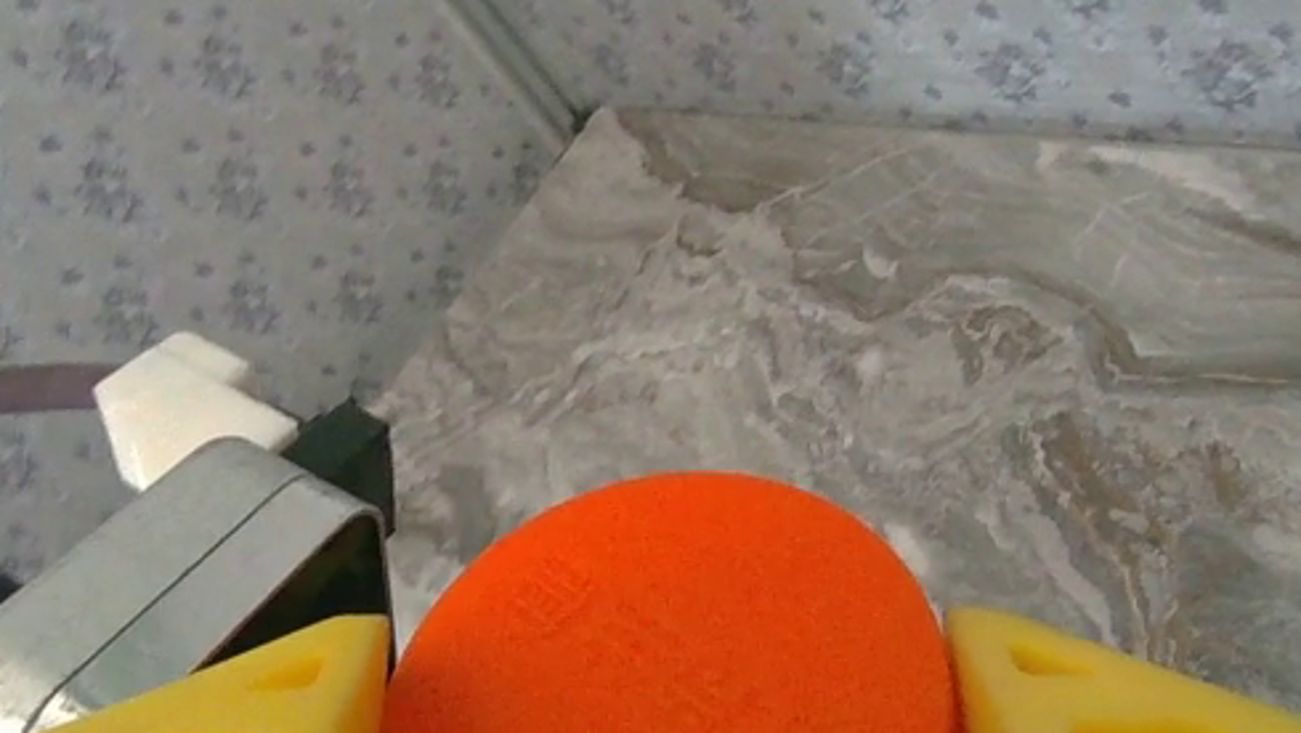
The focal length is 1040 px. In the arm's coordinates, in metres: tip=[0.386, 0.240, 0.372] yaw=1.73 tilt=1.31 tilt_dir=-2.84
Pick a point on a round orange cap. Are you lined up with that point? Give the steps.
Round orange cap: at (678, 707)
Spot straight below the gripper: (665, 672)
Offset right in the picture ≈ 0.005 m
Offset up in the picture ≈ -0.007 m
Picture right, in the arm's axes = (cos(yaw), sin(yaw)) = (cos(1.73), sin(1.73)) = (-0.159, 0.987)
Picture up, in the arm's axes = (-sin(yaw), cos(yaw)) = (-0.987, -0.159)
Move = offset right · picture right + offset up · picture up = 0.005 · (-0.159, 0.987) + (-0.007) · (-0.987, -0.159) = (0.006, 0.006) m
New position = tip + move = (0.386, 0.240) + (0.006, 0.006) = (0.392, 0.246) m
Distance to move = √(0.006² + 0.006²) = 0.008 m
Lined up (within 0.02 m)? 0.008 < 0.02, so yes
